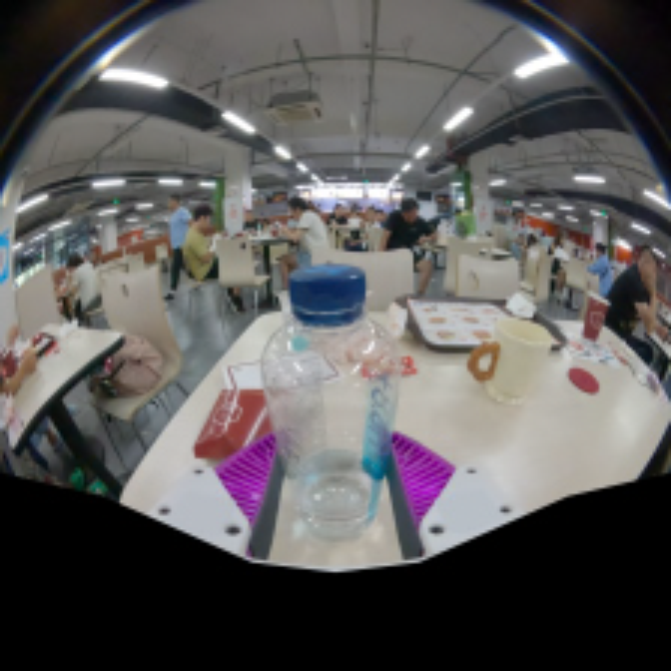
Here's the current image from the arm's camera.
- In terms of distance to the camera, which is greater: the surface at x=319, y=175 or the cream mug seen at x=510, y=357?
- The surface at x=319, y=175 is deeper.
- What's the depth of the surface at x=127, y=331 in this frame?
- Estimated at 90.0 cm.
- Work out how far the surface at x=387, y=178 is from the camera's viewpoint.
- Estimated at 686.4 cm.
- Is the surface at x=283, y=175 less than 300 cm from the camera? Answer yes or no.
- No
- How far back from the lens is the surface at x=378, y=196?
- The surface at x=378, y=196 sits about 705.9 cm away.
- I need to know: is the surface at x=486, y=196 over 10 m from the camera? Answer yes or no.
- No
